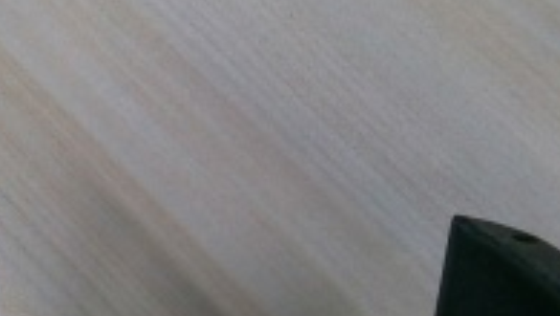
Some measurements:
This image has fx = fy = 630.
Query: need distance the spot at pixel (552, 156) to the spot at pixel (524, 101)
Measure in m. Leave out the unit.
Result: 0.013
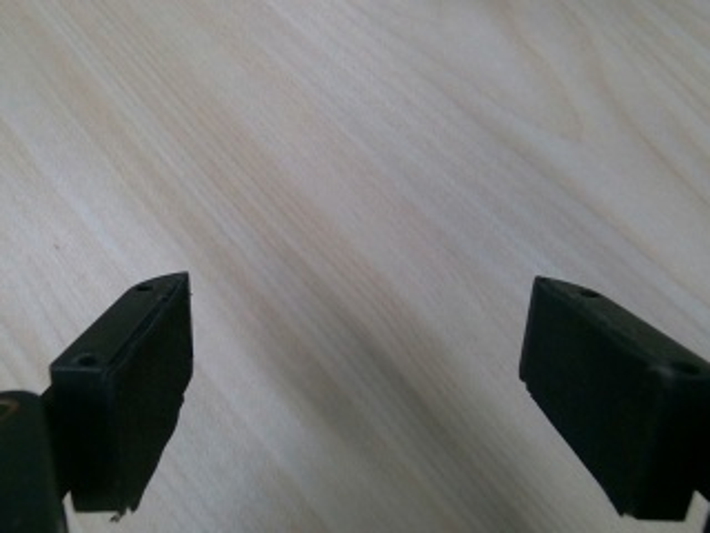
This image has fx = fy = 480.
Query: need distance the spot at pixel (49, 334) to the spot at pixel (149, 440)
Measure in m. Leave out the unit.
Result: 0.090
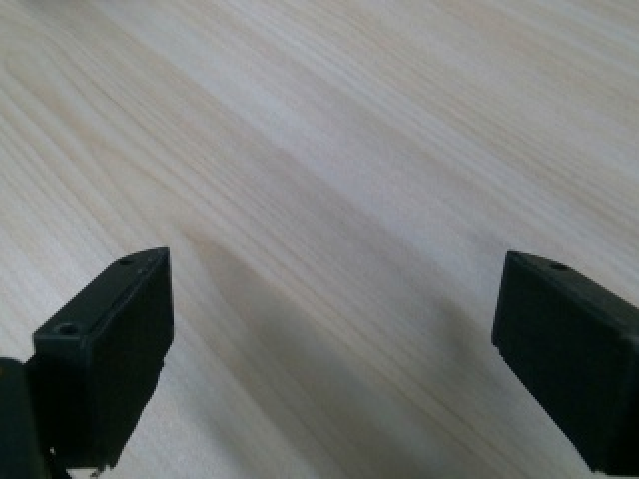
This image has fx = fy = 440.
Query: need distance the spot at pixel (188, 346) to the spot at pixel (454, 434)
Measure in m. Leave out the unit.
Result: 0.073
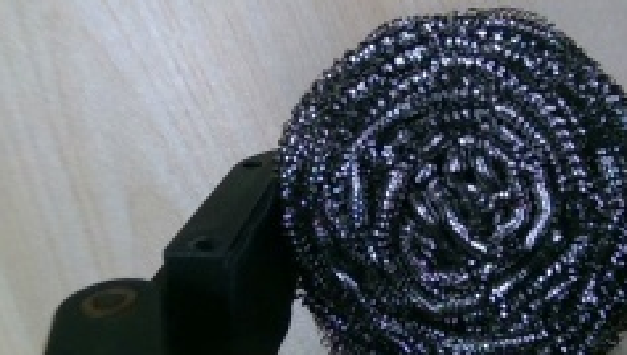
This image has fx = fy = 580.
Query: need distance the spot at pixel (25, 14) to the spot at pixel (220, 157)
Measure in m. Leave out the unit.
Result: 0.055
